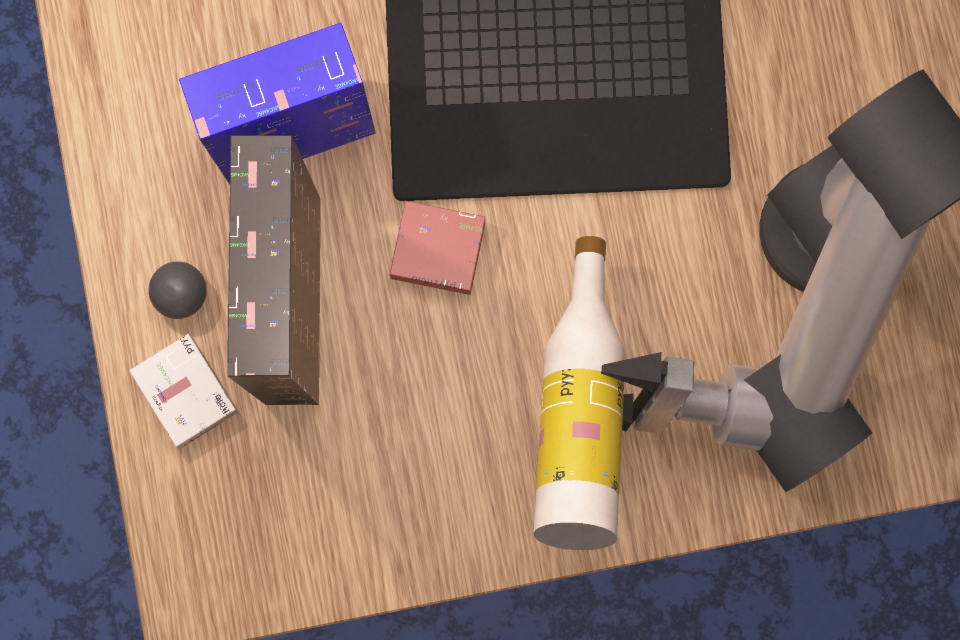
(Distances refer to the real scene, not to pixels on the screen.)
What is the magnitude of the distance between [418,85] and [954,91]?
541 millimetres

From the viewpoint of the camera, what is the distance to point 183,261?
192.6 centimetres

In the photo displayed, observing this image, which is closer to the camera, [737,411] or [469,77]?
[737,411]

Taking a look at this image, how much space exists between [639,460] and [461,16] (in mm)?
480

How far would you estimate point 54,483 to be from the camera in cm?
263.5

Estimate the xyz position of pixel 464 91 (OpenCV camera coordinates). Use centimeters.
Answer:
(-1.6, -22.9, 193.4)

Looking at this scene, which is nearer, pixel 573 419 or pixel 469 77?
pixel 573 419

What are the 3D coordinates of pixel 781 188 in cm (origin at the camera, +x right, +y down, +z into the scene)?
(28.2, -12.3, 180.0)

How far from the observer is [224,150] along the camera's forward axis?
180.0cm

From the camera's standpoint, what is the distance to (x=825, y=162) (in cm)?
178.0

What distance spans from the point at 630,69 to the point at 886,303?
14.89 inches

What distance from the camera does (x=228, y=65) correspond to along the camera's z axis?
1743 mm

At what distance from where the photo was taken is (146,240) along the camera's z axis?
1929 millimetres

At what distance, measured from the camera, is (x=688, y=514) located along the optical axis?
189.2cm

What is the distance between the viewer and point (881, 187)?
65.15 inches

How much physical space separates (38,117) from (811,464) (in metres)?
1.364

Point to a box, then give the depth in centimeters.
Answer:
(183, 391), 188.2 centimeters
